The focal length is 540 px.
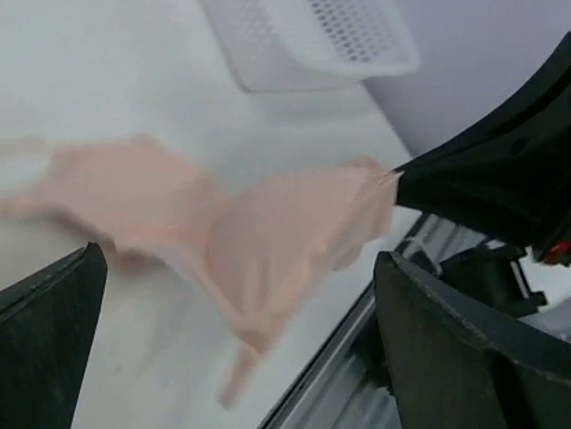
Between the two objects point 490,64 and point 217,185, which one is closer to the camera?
point 217,185

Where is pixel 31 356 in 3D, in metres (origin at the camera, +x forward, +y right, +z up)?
(0.103, -0.049, -0.028)

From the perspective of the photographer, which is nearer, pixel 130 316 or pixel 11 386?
pixel 11 386

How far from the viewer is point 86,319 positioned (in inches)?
5.33

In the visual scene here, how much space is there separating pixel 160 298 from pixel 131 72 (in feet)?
0.702

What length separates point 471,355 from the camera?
0.279ft

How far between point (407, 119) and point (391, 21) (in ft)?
0.584

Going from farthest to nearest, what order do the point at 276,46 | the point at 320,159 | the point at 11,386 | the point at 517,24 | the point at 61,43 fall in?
the point at 517,24 > the point at 320,159 > the point at 276,46 > the point at 61,43 > the point at 11,386

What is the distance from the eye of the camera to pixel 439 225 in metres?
0.767

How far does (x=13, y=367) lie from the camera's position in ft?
0.314

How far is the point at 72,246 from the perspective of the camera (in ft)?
1.278

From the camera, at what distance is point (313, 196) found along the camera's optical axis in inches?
11.27

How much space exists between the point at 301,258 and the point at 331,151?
1.334 feet

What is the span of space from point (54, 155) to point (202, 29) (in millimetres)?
251

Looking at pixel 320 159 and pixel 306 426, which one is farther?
pixel 320 159

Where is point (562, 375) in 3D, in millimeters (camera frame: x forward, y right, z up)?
(68, 34, -20)

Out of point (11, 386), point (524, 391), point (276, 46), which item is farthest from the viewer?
point (276, 46)

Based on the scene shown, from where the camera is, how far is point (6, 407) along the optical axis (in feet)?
0.306

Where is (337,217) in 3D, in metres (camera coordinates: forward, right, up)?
(0.274, 0.026, -0.001)

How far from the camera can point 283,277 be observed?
269mm

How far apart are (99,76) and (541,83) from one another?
359 millimetres

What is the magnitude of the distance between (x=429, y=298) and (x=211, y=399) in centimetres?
35.0

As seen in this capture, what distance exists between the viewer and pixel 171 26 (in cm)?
55.1
